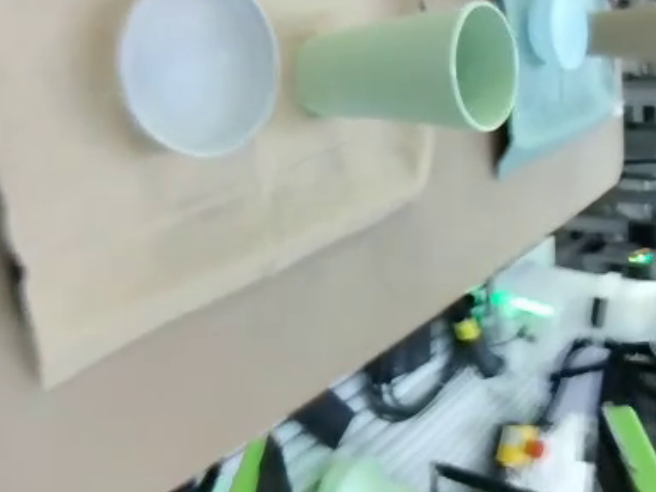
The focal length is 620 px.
deeper of the surface at (188,303) and the surface at (28,103): surface at (188,303)
deeper of the surface at (484,344) and the surface at (33,332): surface at (484,344)
deeper of the surface at (323,193) and the surface at (163,246): surface at (323,193)
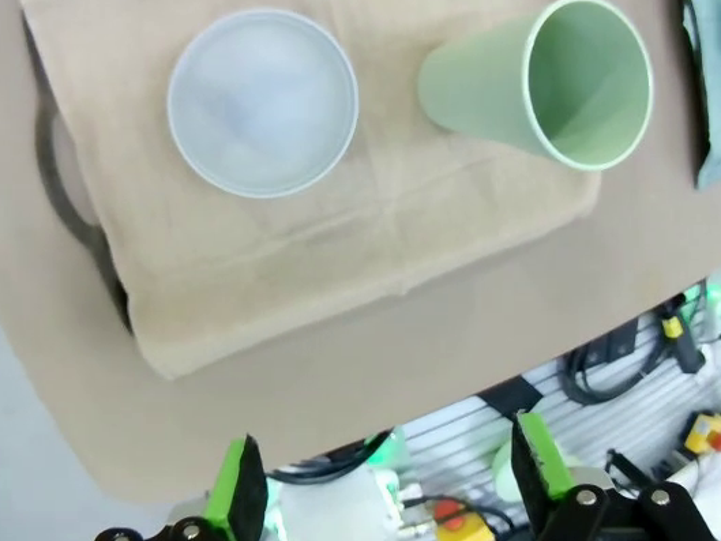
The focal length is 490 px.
deeper of the surface at (683,131) and the surface at (496,198): surface at (683,131)
deeper of the surface at (90,414) and the surface at (100,89): surface at (90,414)
deeper of the surface at (562,270) and the surface at (405,111): surface at (562,270)
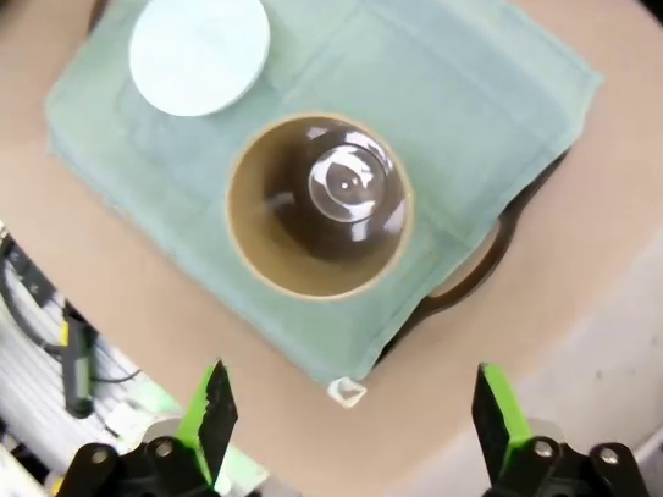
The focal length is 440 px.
deeper of the surface at (180,348) and the surface at (644,149): surface at (180,348)
deeper of the surface at (573,87) and the surface at (540,337): surface at (540,337)
deeper of the surface at (221,3) and the surface at (120,154): surface at (120,154)
